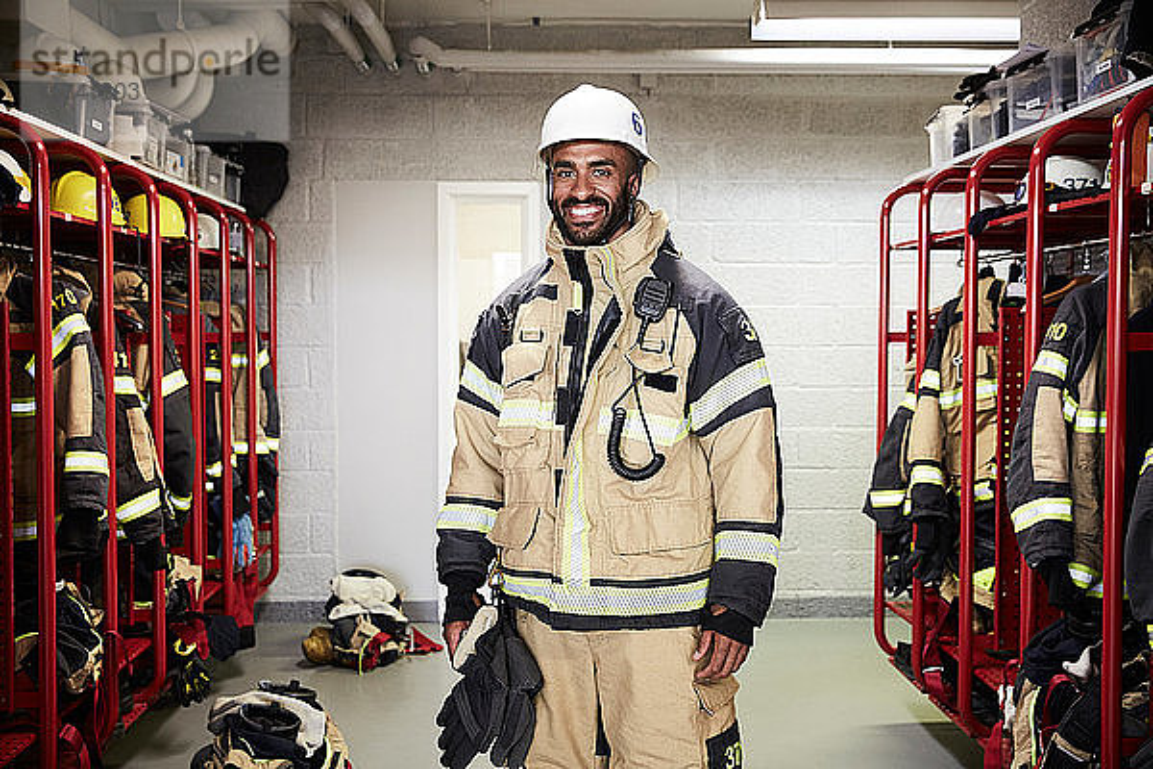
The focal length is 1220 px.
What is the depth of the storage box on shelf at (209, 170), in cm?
534.8
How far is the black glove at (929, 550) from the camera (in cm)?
403.5
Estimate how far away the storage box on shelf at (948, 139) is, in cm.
431.6
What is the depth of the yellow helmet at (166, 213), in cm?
468.8
